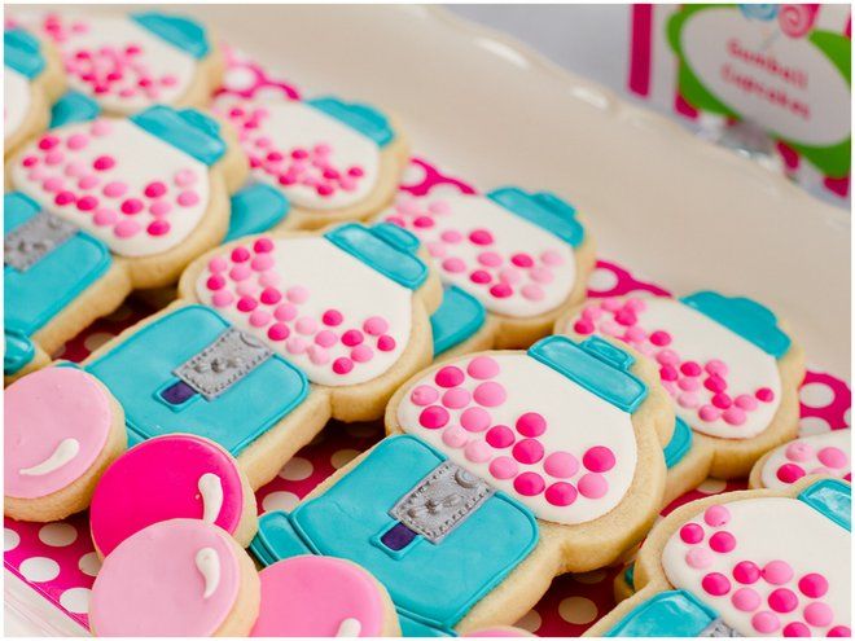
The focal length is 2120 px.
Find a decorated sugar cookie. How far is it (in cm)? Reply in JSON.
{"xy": [492, 484], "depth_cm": 43.6}
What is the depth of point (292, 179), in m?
0.52
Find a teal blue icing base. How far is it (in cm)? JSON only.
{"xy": [194, 415], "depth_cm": 45.0}
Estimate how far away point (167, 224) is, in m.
0.49
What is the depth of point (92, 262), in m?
0.48
